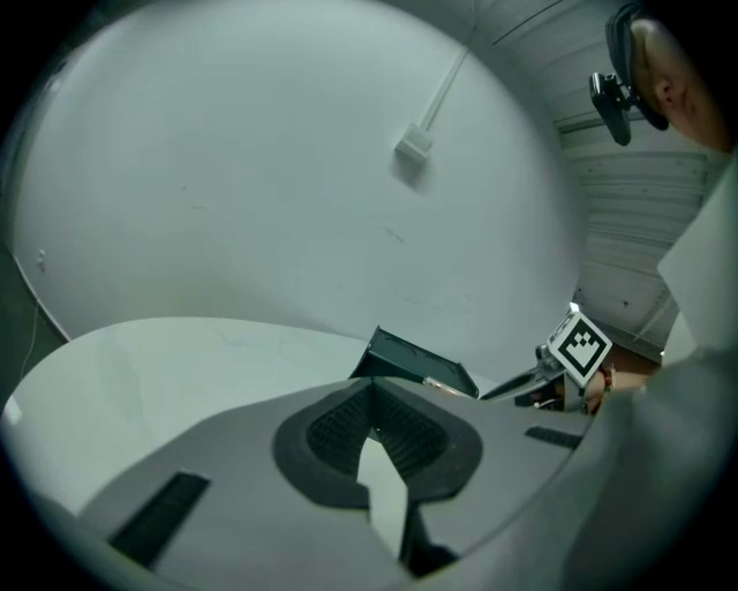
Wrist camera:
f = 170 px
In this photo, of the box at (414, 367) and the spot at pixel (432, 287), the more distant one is the spot at pixel (432, 287).
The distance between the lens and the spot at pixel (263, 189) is 13.4 inches.
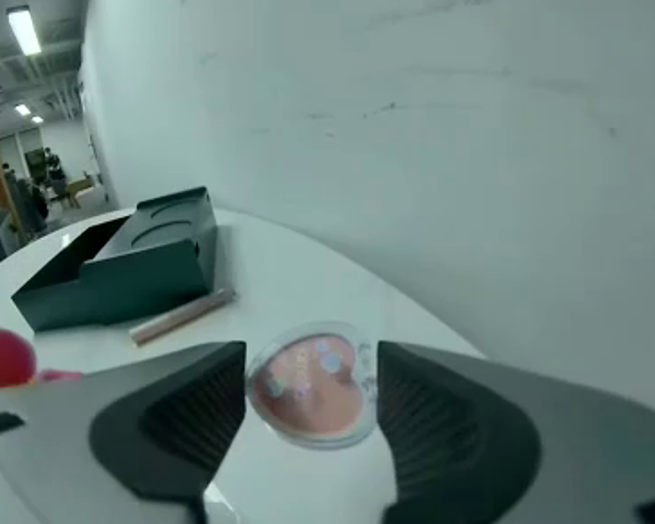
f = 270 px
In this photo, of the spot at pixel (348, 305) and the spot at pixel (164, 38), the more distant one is the spot at pixel (164, 38).
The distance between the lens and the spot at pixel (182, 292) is 11.3 inches.
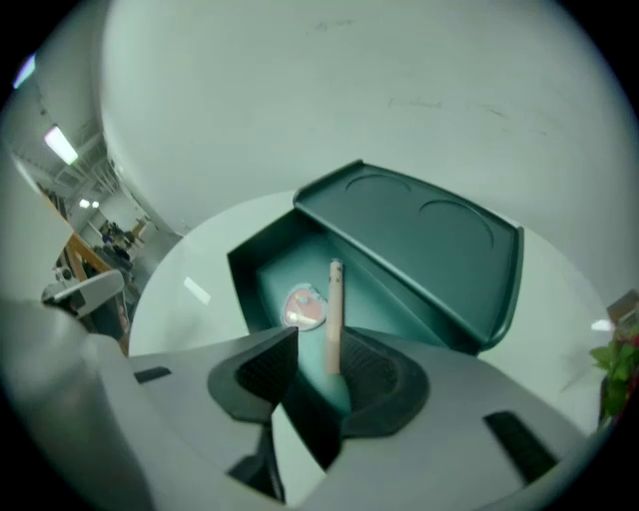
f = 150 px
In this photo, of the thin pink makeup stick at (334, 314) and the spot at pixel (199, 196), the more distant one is the spot at pixel (199, 196).
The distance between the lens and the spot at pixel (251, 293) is 6.8 inches.
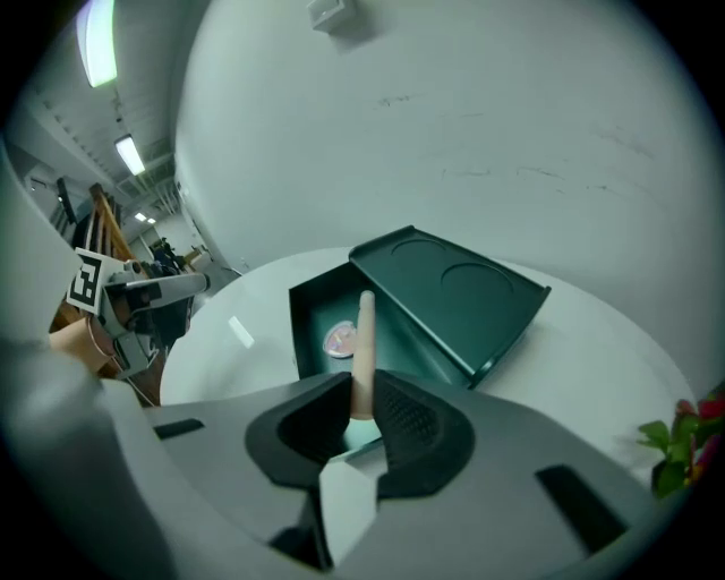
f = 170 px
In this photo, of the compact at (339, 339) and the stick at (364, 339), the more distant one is the compact.
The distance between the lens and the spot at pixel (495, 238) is 11.0 inches.
